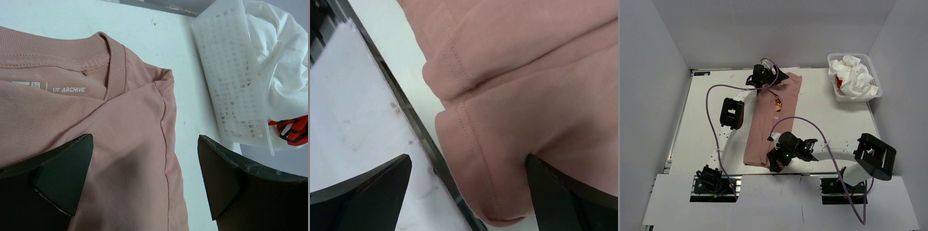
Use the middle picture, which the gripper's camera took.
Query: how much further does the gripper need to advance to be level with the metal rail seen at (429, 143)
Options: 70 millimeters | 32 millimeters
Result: 32 millimeters
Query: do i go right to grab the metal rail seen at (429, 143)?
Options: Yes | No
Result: No
